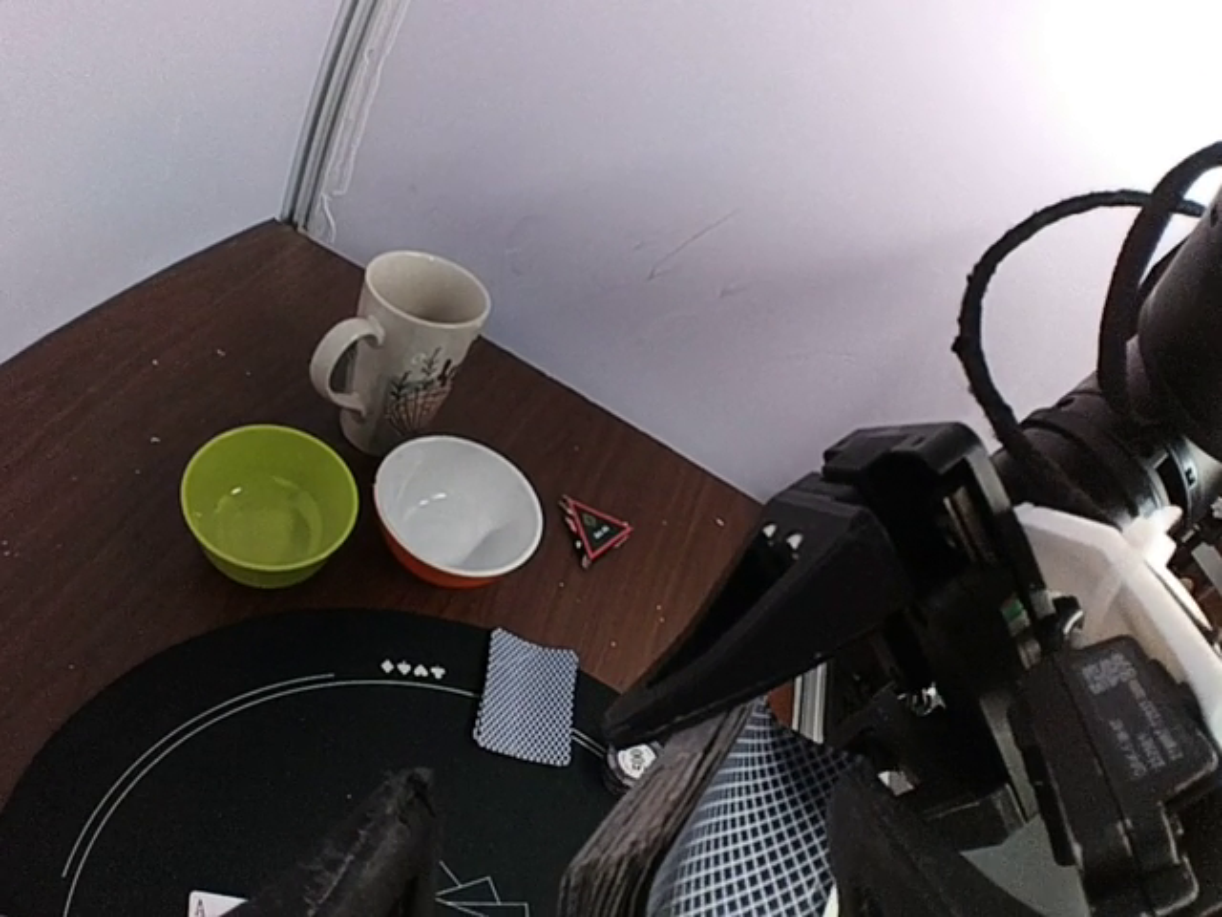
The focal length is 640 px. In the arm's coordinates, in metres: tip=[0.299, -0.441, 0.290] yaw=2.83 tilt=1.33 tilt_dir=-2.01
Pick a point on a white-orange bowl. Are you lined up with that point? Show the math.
White-orange bowl: pixel (461, 514)
Spot straight below the gripper: (622, 815)
Offset right in the image ≈ -0.020 m
Offset up in the image ≈ 0.289 m
Image right, in the arm's axes = (cos(yaw), sin(yaw)) = (cos(2.83), sin(2.83)) = (-0.952, 0.307)
Image up, in the arm's axes = (-sin(yaw), cos(yaw)) = (-0.307, -0.952)
Move = offset right × image right + offset up × image up = -0.020 × (-0.952, 0.307) + 0.289 × (-0.307, -0.952) = (-0.070, -0.281) m
Goal = tip + move = (0.299, -0.441) + (-0.070, -0.281) = (0.229, -0.722) m
Length of the move = √((-0.070)² + (-0.281)²) = 0.290 m
Lined up (within 0.02 m)? 0.290 ≥ 0.02, so no
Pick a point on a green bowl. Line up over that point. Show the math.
Green bowl: pixel (270, 491)
Spot straight below the gripper: (622, 815)
Offset right in the image ≈ -0.151 m
Offset up in the image ≈ 0.249 m
Image right, in the arm's axes = (cos(yaw), sin(yaw)) = (cos(2.83), sin(2.83)) = (-0.952, 0.307)
Image up, in the arm's axes = (-sin(yaw), cos(yaw)) = (-0.307, -0.952)
Move = offset right × image right + offset up × image up = -0.151 × (-0.952, 0.307) + 0.249 × (-0.307, -0.952) = (0.067, -0.283) m
Goal = tip + move = (0.299, -0.441) + (0.067, -0.283) = (0.366, -0.724) m
Length of the move = √(0.067² + (-0.283)²) = 0.291 m
Lined up before the move (within 0.02 m)? 0.291 ≥ 0.02, so no
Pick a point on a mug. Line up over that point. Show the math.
Mug: pixel (443, 291)
Spot straight below the gripper: (622, 815)
Offset right in the image ≈ -0.091 m
Offset up in the image ≈ 0.394 m
Image right, in the arm's axes = (cos(yaw), sin(yaw)) = (cos(2.83), sin(2.83)) = (-0.952, 0.307)
Image up, in the arm's axes = (-sin(yaw), cos(yaw)) = (-0.307, -0.952)
Move = offset right × image right + offset up × image up = -0.091 × (-0.952, 0.307) + 0.394 × (-0.307, -0.952) = (-0.034, -0.403) m
Goal = tip + move = (0.299, -0.441) + (-0.034, -0.403) = (0.265, -0.844) m
Length of the move = √((-0.034)² + (-0.403)²) = 0.404 m
Lined up before the move (within 0.02 m)? 0.404 ≥ 0.02, so no
